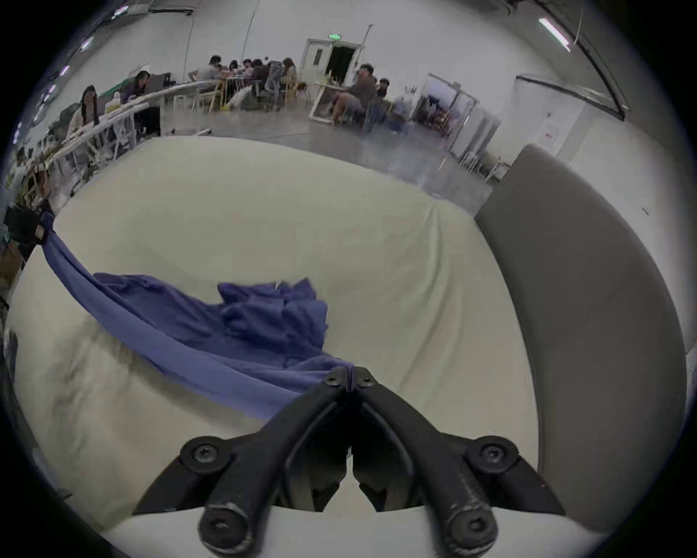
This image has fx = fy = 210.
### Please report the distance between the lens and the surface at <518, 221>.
60.4 cm

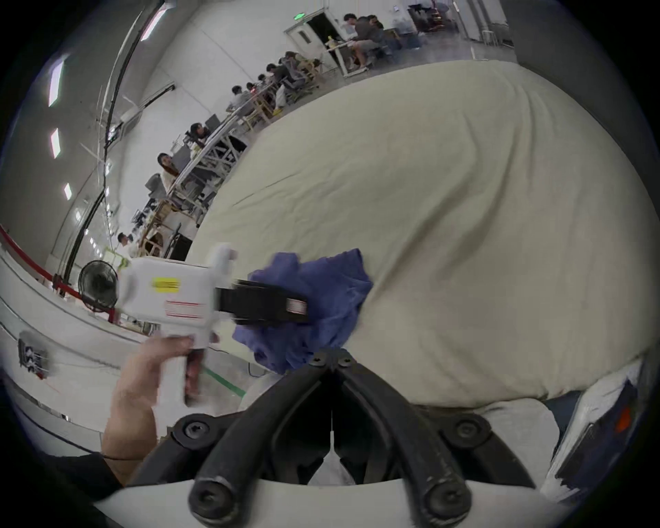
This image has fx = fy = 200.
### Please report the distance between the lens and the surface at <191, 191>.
210.7 cm

